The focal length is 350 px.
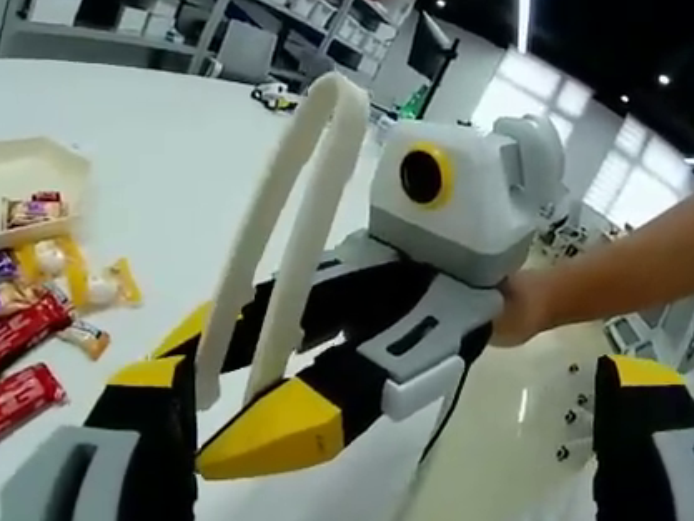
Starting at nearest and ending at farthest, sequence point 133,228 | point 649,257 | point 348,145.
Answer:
point 348,145
point 649,257
point 133,228

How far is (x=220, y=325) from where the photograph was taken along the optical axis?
11.7 centimetres

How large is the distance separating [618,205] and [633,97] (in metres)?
1.774

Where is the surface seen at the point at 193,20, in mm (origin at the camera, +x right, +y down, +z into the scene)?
(-1332, -1844, 2173)

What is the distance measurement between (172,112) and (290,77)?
282.4 centimetres

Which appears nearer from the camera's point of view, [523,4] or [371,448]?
[371,448]

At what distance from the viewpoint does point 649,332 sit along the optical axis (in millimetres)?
1354

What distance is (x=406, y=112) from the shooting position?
1290mm

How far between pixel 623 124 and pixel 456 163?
238.76 inches

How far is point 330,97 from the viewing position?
9.3 centimetres

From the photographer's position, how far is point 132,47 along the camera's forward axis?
194.6cm

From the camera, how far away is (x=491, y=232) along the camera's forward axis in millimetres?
134

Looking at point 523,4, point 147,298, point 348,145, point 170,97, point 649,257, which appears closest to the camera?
point 348,145

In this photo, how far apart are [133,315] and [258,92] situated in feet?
3.824

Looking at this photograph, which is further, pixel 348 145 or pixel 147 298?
pixel 147 298

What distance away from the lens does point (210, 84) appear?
1.114 meters

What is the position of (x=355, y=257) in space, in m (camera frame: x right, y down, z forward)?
(0.004, -0.002, 0.176)

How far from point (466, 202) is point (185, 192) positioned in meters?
0.450

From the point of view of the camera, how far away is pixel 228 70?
7.321 feet

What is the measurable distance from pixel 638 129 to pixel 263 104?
5815 millimetres

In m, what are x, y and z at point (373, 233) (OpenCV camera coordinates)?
(0.014, -0.014, 0.184)

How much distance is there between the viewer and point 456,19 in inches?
174.72

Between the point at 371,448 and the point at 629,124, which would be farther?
the point at 629,124
